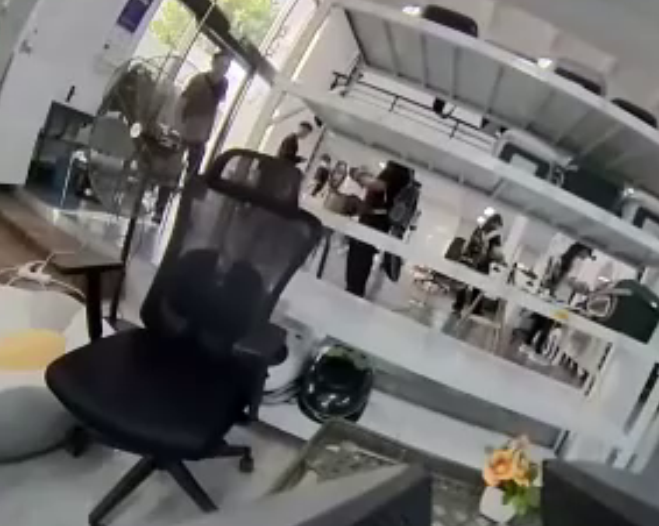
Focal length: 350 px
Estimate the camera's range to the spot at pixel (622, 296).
roughly 105.1 centimeters
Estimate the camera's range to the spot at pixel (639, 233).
roughly 97.4 centimeters
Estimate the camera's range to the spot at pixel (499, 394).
roughly 119.9 centimeters
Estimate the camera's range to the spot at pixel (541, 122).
roughly 143.9 centimeters
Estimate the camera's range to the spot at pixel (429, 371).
roughly 125.5 centimeters
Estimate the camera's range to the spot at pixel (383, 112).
roughly 127.3 centimeters
